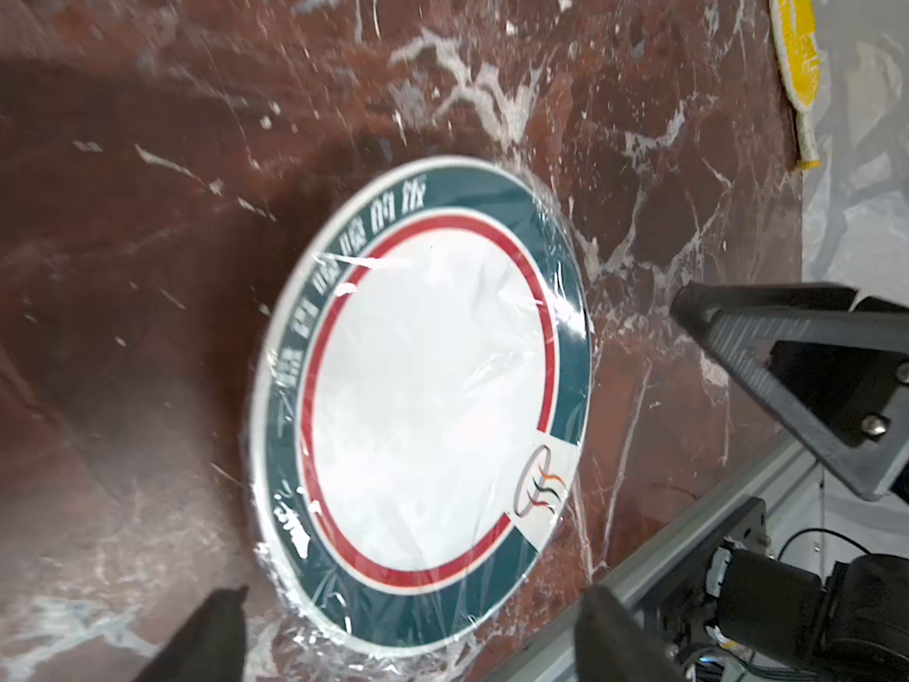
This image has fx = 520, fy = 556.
the plastic wrap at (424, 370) horizontal offset from tool tip (cm): right 0.7
